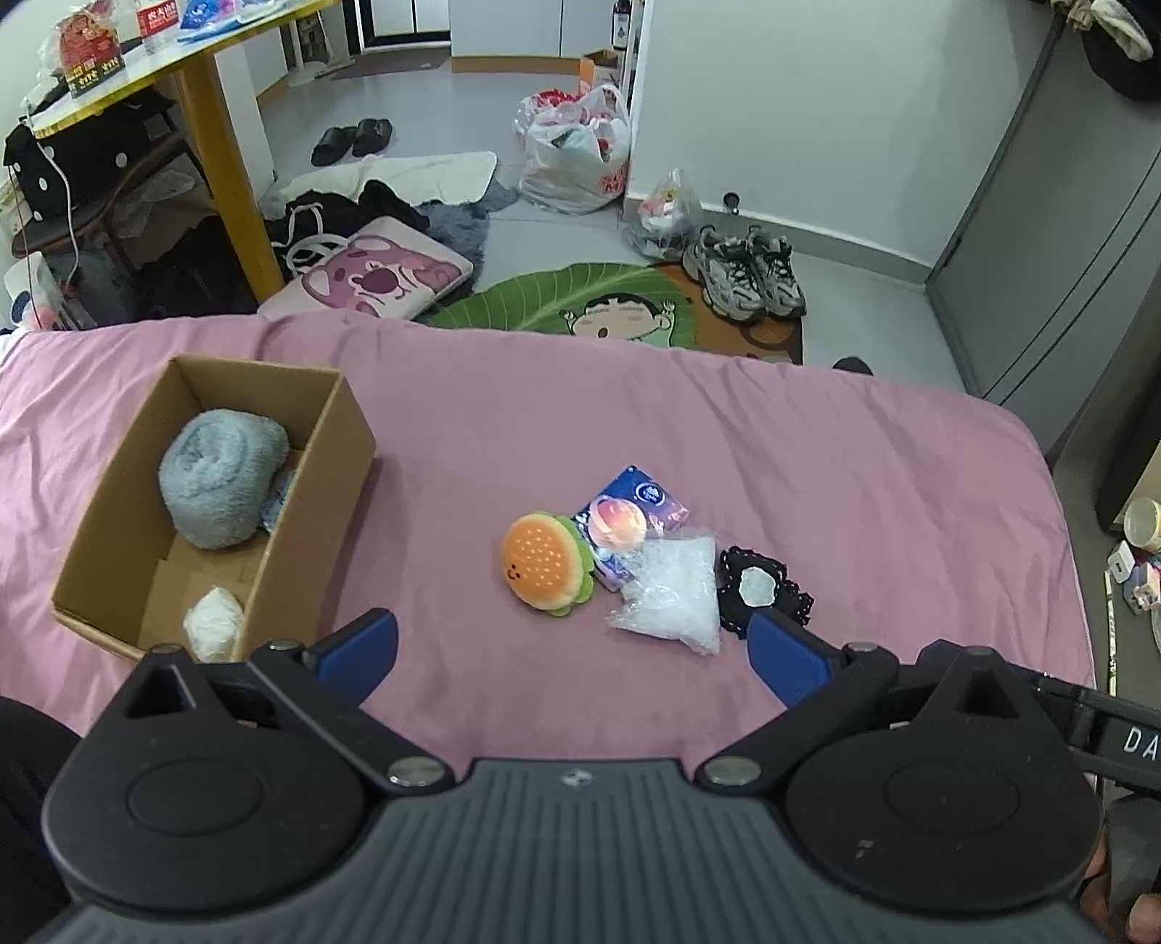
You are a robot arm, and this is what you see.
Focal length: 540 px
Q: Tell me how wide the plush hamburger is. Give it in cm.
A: 5.3cm
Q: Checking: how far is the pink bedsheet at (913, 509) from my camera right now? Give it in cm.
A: 37.3cm
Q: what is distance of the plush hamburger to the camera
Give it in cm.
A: 31.8cm
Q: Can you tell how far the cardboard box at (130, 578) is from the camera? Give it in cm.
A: 28.1cm
